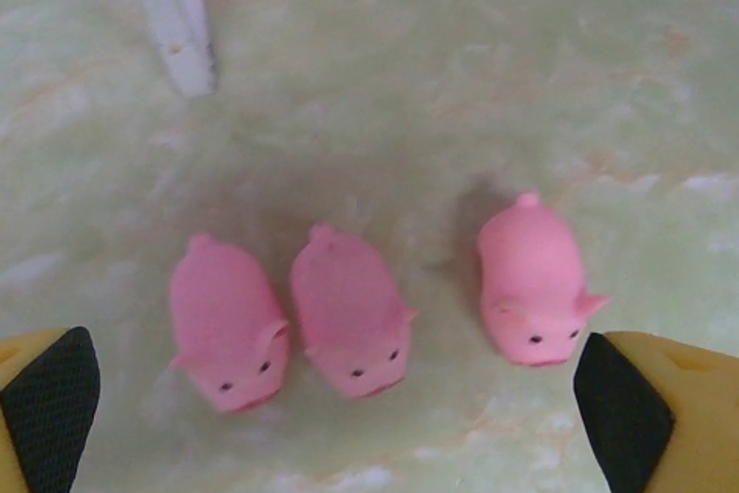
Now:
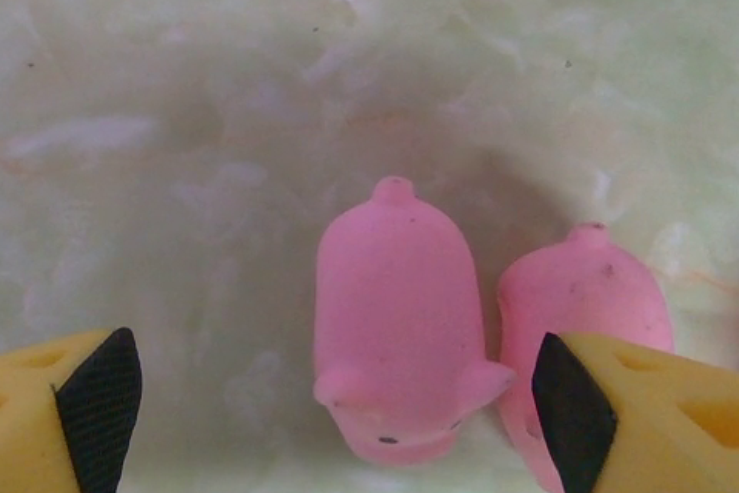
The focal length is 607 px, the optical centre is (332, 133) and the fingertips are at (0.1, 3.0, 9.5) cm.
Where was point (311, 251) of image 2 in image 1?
[167, 295]
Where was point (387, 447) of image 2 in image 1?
[229, 393]
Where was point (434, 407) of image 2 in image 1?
[246, 356]
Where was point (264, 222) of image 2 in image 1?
[143, 294]
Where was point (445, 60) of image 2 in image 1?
[235, 160]
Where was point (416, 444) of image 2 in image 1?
[246, 385]
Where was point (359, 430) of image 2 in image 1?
[206, 384]
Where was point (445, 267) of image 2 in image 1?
[237, 274]
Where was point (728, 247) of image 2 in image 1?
[445, 217]
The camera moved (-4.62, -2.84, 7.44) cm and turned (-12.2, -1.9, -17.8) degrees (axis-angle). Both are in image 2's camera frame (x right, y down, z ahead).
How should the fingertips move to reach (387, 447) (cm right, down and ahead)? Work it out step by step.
Same point in image 1: (229, 393)
Lens distortion: small
Without the rotation = (229, 393) rotated by (12.2, 1.9, 17.8) degrees = (204, 215)
Disparity in y = 215 - 447 = -232 px
Pixels from centre = 215 - 133 = 82 px
Depth = (focal length * move down - pixels from centre * move ahead) / disparity = (607 * (-2.84) - 82 * 7.44) / (-232) = (-1723.88 - 610.08) / (-232) = -2333.96 / (-232) = 10.1 cm
Right of the camera = (x - centre x) * depth / focal length = (387 - 332) * 10.1 / 607 = 0.9 cm
Down from the camera = (y - centre y) * depth / focal length = (447 - 133) * 10.1 / 607 = 5.2 cm
From the fingertips = (right, down, depth) - fingertips = (0.9, 5.2, 10.1) - (0.1, 3.0, 9.5) = (0.8, 2.2, 0.6) cm
Would the fingertips close on that exact spot? no
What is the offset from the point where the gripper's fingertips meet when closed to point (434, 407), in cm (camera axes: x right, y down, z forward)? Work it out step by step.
Same point in image 1: (246, 356)
Lens distortion: small
Without the rotation = (246, 356) rotated by (12.2, 1.9, 17.8) degrees = (228, 188)
Disparity in y = 188 - 407 = -219 px
Pixels from centre = 188 - 133 = 55 px
Depth = (focal length * move down - pixels from centre * move ahead) / disparity = (607 * (-2.84) - 55 * 7.44) / (-219) = (-1723.88 - 409.2) / (-219) = -2133.08 / (-219) = 9.7 cm
Right of the camera = (x - centre x) * depth / focal length = (434 - 332) * 9.7 / 607 = 1.6 cm
Down from the camera = (y - centre y) * depth / focal length = (407 - 133) * 9.7 / 607 = 4.4 cm
From the fingertips = (right, down, depth) - fingertips = (1.6, 4.4, 9.7) - (0.1, 3.0, 9.5) = (1.5, 1.4, 0.2) cm
Would the fingertips close on that exact spot? maybe
